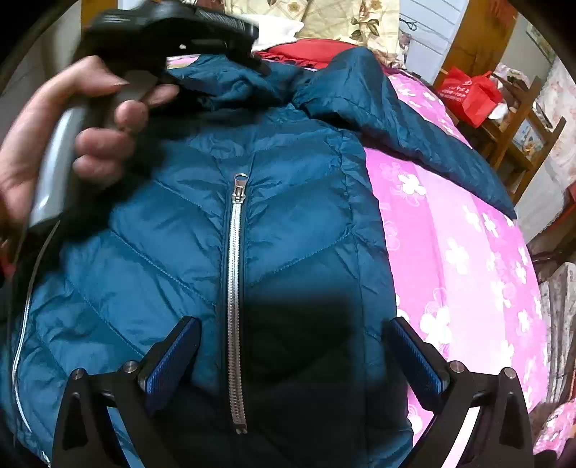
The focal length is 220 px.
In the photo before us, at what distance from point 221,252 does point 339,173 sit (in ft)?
0.355

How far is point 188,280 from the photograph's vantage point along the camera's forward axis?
11.6 cm

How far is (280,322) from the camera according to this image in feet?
0.363

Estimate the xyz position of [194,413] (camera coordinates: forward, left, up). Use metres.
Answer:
(0.080, 0.047, -0.076)

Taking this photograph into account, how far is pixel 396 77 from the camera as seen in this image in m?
0.481

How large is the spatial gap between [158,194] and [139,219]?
24 millimetres

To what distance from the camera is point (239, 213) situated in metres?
0.144

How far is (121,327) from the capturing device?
0.096 m

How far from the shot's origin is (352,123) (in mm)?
206

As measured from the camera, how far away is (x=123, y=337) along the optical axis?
9.4 cm

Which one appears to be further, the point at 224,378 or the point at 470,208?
the point at 470,208

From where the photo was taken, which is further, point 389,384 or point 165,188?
point 165,188

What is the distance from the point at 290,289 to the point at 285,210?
0.175ft

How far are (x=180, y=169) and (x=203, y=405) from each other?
0.162 meters

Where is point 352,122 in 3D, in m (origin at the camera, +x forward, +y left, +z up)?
(0.205, -0.067, 0.146)

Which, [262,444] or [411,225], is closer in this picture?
[262,444]

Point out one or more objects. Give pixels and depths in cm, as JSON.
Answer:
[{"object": "pink floral bed", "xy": [461, 252], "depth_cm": 18.0}]

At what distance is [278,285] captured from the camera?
12.0cm
